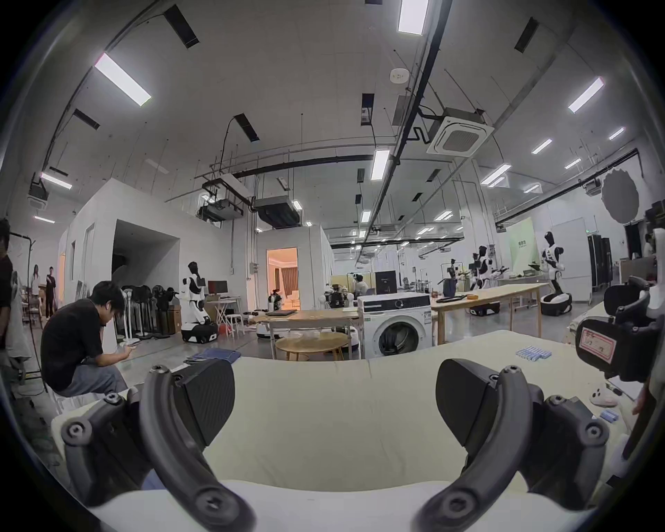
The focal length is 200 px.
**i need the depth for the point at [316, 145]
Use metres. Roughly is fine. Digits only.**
5.4

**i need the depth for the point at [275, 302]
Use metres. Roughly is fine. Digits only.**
3.7

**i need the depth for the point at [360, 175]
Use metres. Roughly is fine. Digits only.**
7.5

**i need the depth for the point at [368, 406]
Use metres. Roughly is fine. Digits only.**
0.6

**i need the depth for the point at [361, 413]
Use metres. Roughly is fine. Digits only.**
0.5

